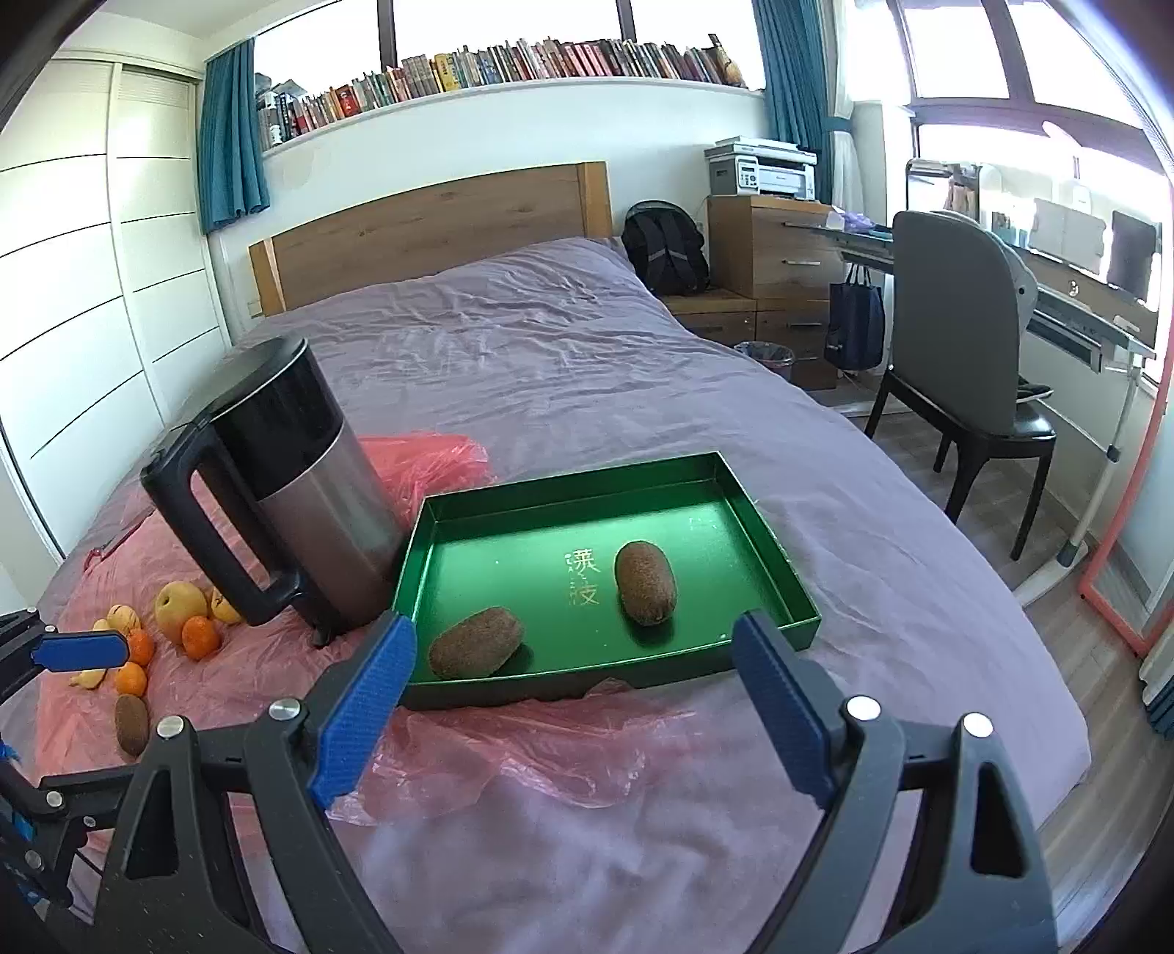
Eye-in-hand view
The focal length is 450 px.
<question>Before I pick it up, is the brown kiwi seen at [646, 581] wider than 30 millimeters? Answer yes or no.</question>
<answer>yes</answer>
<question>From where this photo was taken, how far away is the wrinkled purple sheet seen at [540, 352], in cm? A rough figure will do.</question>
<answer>85 centimeters</answer>
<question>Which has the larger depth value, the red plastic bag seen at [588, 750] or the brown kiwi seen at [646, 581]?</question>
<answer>the brown kiwi</answer>
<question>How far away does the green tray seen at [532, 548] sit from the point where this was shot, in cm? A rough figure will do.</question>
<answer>40 centimeters</answer>
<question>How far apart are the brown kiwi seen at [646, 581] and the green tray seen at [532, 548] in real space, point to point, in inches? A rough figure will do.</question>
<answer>5 inches</answer>
